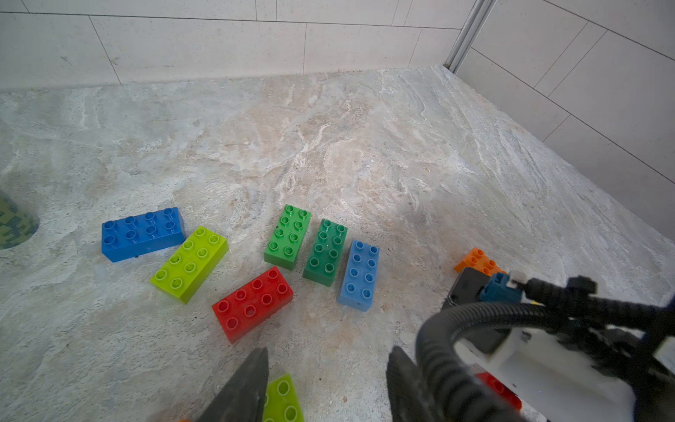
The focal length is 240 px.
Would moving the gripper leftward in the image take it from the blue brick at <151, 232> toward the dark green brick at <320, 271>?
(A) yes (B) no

B

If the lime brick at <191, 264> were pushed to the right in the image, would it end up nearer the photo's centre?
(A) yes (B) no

A

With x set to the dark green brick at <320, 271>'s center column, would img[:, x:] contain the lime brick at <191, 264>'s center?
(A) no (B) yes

A

